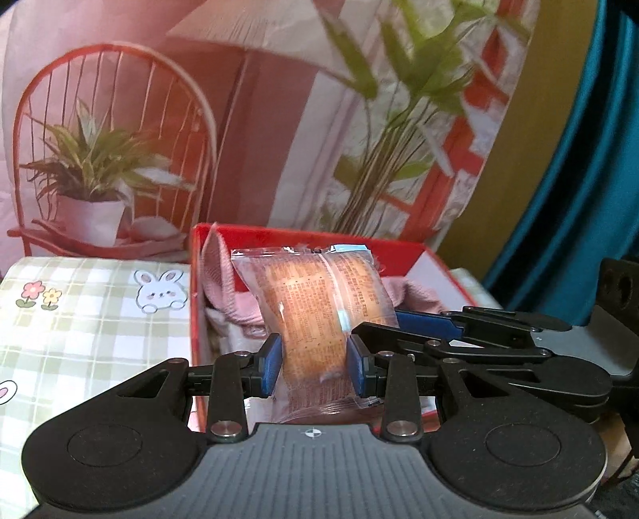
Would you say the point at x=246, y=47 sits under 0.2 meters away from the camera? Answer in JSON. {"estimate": false}
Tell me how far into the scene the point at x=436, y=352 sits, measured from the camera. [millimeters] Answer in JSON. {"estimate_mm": 125}
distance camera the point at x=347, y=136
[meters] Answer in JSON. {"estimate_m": 0.457}
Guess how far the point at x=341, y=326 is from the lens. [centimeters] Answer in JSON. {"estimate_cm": 15.5}
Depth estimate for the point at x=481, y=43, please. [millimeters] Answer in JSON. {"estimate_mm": 354}
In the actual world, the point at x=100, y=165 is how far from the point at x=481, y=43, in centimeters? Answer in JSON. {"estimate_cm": 67.6}
